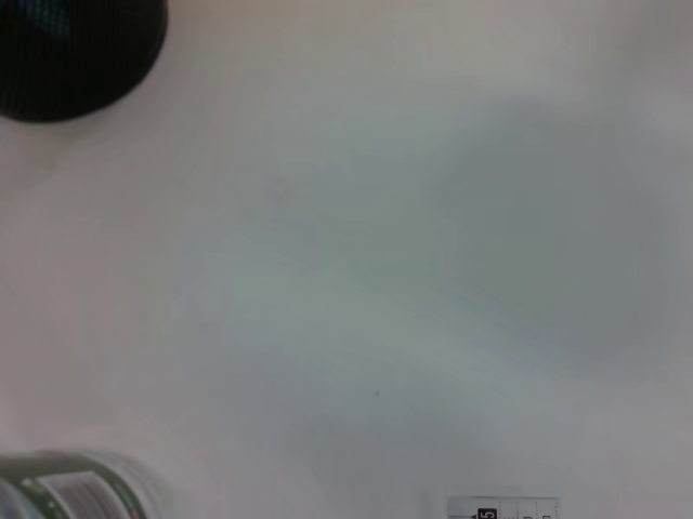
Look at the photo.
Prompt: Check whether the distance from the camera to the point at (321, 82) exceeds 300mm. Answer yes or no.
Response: no

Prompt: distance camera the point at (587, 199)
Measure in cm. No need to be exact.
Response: 22cm

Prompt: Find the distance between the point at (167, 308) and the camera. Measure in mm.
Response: 211mm

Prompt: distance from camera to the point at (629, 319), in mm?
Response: 209mm

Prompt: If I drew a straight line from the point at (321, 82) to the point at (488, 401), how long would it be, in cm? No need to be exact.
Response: 12cm

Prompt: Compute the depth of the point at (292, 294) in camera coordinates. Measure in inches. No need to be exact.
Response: 8in

